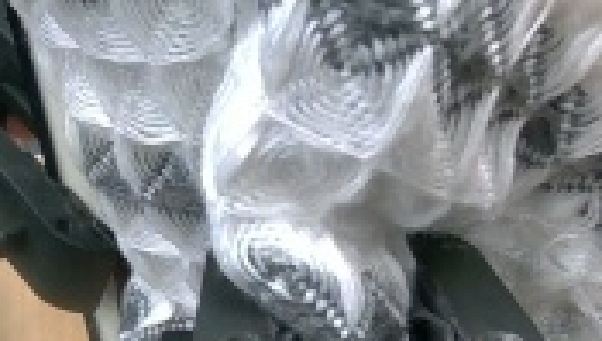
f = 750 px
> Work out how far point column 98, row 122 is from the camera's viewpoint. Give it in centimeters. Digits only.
8.7
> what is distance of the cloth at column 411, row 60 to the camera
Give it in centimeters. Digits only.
6.9
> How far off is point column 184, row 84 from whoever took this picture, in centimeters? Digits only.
8.3
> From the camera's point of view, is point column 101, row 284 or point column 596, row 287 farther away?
point column 101, row 284
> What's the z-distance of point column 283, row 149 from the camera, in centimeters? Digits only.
7.3
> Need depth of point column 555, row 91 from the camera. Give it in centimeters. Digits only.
7.7
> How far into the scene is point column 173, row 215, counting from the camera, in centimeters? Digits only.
9.2
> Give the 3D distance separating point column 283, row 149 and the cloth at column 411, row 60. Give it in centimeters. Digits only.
1.5
